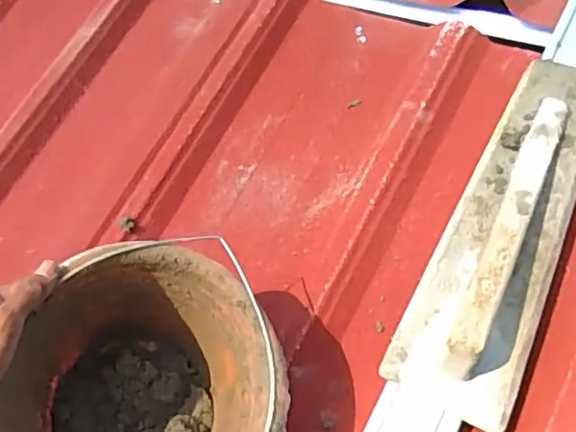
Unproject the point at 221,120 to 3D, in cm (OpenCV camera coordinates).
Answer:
(-8.8, -12.6, 78.6)

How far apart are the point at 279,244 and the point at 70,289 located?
269mm

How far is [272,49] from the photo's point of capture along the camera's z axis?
82.6 cm

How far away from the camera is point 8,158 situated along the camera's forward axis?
2.723 feet

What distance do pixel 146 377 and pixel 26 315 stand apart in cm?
17.9

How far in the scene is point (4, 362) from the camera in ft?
1.497

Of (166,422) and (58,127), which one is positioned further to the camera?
(58,127)

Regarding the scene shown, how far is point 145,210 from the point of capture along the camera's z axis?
2.413 ft

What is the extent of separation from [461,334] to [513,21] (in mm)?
505

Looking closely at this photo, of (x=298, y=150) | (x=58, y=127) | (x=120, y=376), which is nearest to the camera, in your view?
(x=120, y=376)

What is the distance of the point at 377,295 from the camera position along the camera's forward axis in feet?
2.183

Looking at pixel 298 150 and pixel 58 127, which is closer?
pixel 298 150

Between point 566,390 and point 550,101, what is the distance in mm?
295

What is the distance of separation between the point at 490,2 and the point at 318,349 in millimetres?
538

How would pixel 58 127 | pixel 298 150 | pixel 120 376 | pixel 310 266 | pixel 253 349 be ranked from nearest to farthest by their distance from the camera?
pixel 253 349, pixel 120 376, pixel 310 266, pixel 298 150, pixel 58 127

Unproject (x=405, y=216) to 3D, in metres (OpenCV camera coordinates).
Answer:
(0.134, 0.000, 0.699)

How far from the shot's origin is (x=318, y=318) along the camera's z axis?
65.3cm

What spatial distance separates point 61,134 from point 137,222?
225mm

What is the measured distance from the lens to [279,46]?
2.714ft

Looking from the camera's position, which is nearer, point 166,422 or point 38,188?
point 166,422

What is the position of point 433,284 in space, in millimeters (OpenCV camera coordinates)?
(144, 68, 614)

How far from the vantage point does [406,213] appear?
700mm

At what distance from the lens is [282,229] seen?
726 millimetres
